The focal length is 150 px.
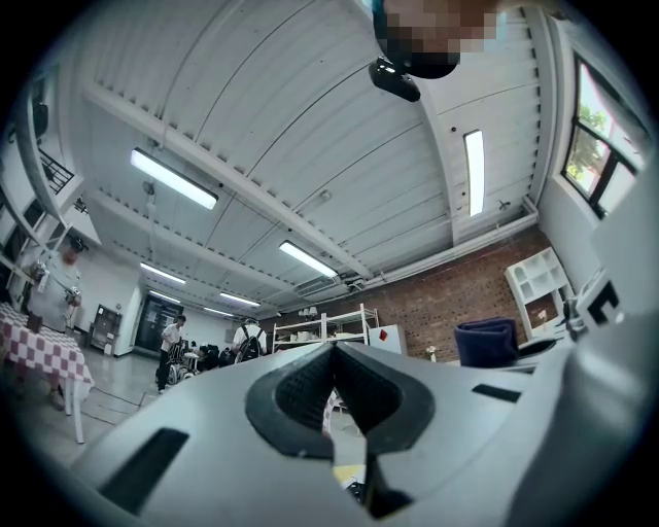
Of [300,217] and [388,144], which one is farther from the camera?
[300,217]

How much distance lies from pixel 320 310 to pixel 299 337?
41.34 inches

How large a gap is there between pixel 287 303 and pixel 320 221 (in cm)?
364.4

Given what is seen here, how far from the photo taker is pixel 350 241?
270.7cm

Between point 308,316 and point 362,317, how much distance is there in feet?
5.380

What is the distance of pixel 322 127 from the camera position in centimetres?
120.0

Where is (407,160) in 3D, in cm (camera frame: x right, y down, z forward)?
(85.5, -119.3, 147.0)

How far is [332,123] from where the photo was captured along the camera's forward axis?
1.168m

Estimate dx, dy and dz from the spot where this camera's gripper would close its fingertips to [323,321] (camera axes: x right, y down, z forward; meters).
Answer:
(-0.189, 1.211, 3.199)

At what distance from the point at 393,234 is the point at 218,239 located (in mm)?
3141

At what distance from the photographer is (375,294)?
3.540m

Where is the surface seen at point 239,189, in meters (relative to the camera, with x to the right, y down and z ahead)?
(-1.048, -0.848, 1.506)

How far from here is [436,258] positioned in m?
2.626

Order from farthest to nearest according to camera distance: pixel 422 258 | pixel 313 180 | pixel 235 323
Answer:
1. pixel 235 323
2. pixel 422 258
3. pixel 313 180

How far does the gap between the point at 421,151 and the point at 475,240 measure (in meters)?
2.015

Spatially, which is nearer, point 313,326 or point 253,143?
point 253,143

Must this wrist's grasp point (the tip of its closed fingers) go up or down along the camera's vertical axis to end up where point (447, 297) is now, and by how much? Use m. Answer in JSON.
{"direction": "down", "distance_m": 0.589}

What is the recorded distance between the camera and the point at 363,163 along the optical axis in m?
1.532

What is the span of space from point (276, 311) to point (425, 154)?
560.3cm

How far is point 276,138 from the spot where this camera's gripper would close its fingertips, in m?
1.835

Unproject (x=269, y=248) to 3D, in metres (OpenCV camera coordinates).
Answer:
(-1.177, -0.301, 2.784)

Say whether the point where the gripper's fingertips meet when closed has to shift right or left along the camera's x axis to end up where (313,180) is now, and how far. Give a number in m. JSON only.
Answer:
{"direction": "left", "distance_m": 0.228}

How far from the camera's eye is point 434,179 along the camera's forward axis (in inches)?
64.80

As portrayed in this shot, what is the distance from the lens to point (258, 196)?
65.19 inches

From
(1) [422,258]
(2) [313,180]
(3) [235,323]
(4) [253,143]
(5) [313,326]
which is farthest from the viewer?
(3) [235,323]

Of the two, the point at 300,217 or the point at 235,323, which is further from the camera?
the point at 235,323

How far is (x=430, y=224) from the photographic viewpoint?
235.7 cm
